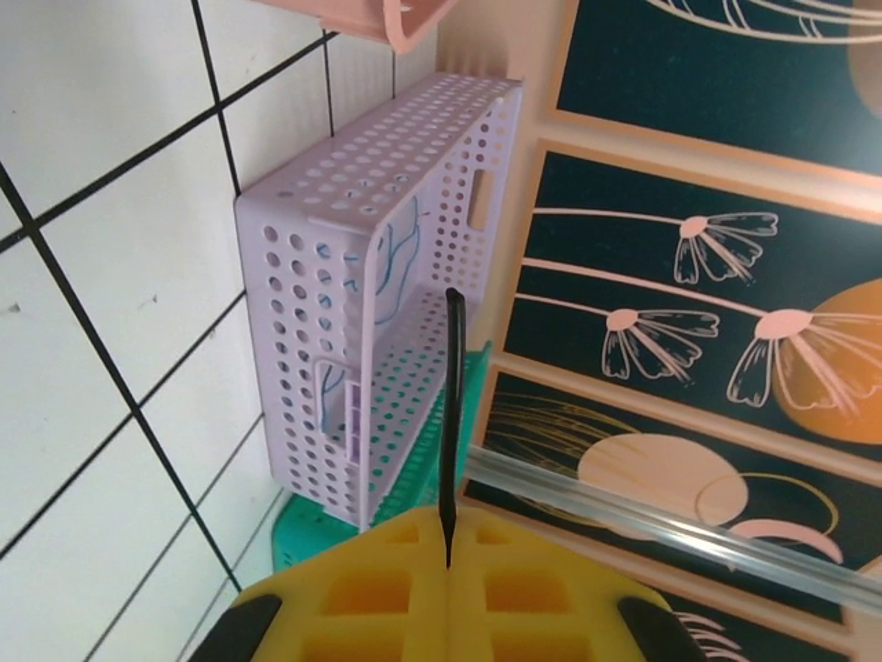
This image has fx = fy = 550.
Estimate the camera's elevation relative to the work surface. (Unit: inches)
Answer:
It's 6.6in up.
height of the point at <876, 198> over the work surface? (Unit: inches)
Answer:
Its height is 16.1in.
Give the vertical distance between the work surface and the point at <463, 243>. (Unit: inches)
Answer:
Its height is 1.9in.
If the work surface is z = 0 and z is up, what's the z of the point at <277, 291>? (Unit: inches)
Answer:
It's 1.0in up.
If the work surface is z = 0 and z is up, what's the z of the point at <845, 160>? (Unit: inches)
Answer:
Its height is 14.5in.
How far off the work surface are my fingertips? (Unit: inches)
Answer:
The drop is 6.3in.
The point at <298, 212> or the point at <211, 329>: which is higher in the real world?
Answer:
It's the point at <298, 212>.
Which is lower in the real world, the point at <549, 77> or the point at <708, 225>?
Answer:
The point at <549, 77> is lower.
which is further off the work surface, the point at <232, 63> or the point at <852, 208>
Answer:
The point at <852, 208> is higher.
